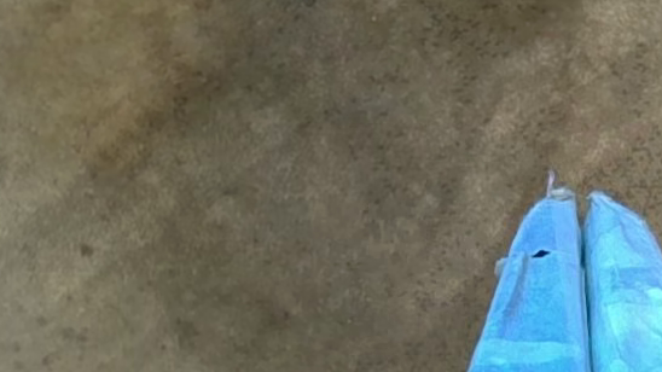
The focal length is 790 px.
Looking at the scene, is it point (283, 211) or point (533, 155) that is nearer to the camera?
point (533, 155)

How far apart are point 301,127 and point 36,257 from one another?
0.694 feet

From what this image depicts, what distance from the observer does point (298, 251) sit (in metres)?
0.555

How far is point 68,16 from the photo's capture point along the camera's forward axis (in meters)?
0.566

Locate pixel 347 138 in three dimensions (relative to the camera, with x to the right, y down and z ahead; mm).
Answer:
(13, -31, 536)

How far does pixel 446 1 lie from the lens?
509 millimetres

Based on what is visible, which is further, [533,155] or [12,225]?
[12,225]

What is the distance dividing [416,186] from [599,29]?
15.9 centimetres

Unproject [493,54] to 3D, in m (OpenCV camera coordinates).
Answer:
(0.106, -0.086, 0.507)

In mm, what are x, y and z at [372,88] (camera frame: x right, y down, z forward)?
(29, -64, 528)

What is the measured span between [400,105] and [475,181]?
0.071 meters

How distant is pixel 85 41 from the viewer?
1.856 feet

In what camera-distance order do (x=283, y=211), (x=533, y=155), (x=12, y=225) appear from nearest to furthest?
(x=533, y=155)
(x=283, y=211)
(x=12, y=225)

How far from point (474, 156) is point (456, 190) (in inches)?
1.02

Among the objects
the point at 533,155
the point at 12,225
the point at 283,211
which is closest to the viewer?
the point at 533,155

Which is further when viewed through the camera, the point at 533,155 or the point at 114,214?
the point at 114,214

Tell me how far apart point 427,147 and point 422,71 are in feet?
0.163

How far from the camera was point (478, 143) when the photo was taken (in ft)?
1.695

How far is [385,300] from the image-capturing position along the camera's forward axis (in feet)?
1.791

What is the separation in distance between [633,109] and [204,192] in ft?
0.968

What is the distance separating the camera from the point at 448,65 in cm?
51.4

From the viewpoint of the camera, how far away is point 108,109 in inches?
22.42

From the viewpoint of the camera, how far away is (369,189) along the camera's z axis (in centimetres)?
53.8
